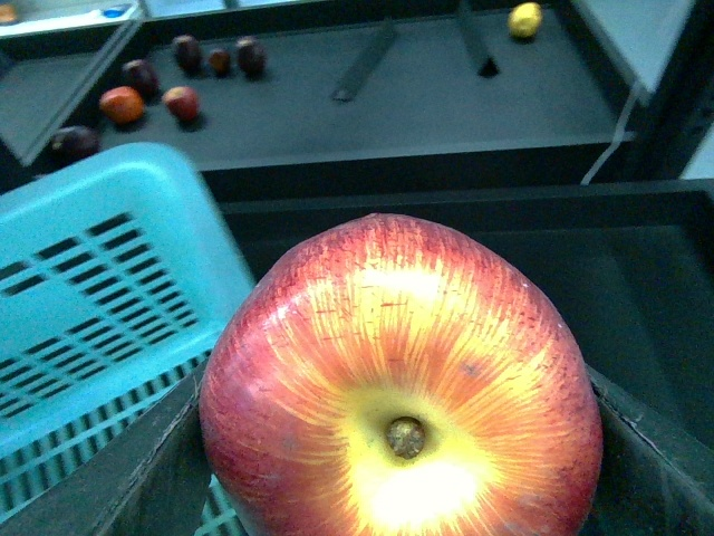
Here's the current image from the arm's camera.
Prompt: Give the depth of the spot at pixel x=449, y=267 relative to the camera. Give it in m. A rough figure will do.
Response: I'd say 0.07 m.

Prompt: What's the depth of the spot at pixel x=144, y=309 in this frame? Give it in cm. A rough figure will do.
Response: I'd say 35 cm.

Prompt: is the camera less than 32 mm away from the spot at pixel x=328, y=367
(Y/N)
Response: N

